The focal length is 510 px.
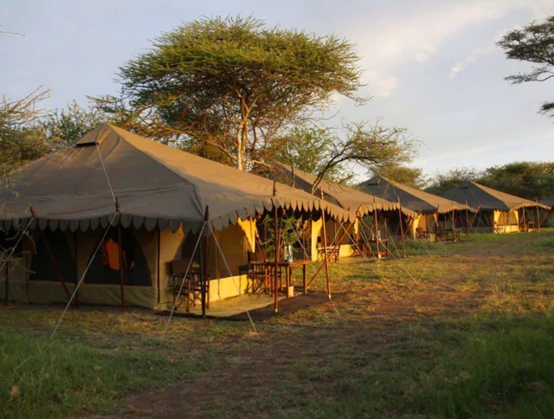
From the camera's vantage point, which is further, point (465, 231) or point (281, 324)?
point (465, 231)

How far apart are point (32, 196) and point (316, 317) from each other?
5578 millimetres

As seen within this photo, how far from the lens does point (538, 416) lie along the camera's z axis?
311 centimetres

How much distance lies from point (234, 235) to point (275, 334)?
4129 millimetres

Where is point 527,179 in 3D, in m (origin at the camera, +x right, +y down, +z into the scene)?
(23.90, -2.85, 49.03)

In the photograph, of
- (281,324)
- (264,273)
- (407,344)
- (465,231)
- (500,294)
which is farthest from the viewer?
(465,231)

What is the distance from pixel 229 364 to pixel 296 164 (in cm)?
1561

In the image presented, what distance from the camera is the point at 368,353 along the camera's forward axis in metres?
5.52

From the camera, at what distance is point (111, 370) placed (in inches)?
191

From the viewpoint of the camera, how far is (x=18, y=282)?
31.8 feet

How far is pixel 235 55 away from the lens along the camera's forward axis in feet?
47.8

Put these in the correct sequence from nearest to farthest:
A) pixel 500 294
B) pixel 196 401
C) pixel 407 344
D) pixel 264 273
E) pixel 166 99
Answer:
pixel 196 401
pixel 407 344
pixel 500 294
pixel 264 273
pixel 166 99

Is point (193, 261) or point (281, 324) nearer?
point (281, 324)

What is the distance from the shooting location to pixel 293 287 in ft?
33.7

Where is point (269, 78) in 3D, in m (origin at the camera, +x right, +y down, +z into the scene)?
(-0.22, -3.97, 15.55)

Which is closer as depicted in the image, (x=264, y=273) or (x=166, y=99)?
(x=264, y=273)

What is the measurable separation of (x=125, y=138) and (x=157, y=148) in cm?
75

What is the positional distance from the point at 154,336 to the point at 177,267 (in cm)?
224

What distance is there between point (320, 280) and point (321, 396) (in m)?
8.45

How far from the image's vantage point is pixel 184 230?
7.39 meters

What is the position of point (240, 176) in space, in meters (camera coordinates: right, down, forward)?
(-0.79, -0.71, 10.98)

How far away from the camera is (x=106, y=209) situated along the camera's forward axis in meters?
8.02

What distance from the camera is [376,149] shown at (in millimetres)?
16250
